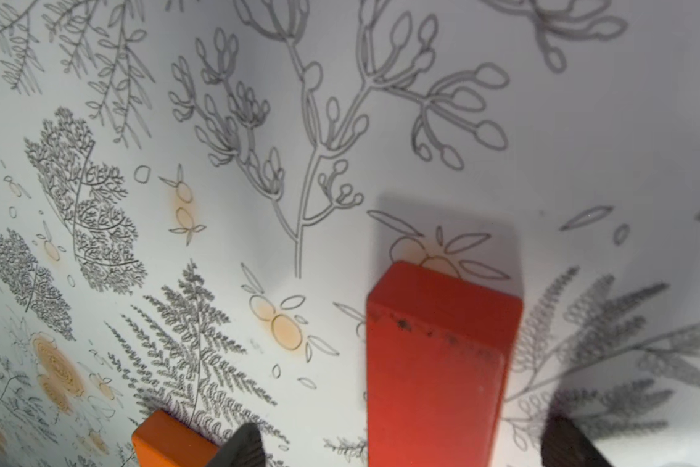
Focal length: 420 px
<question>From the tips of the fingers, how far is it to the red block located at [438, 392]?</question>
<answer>Distance is 2.1 cm.</answer>
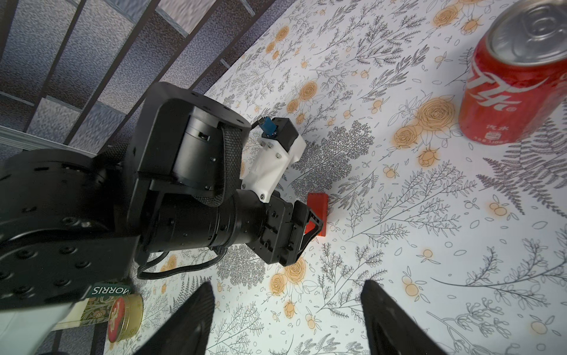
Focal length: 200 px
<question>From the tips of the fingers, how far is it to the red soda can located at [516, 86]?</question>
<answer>Distance is 21.5 cm.</answer>
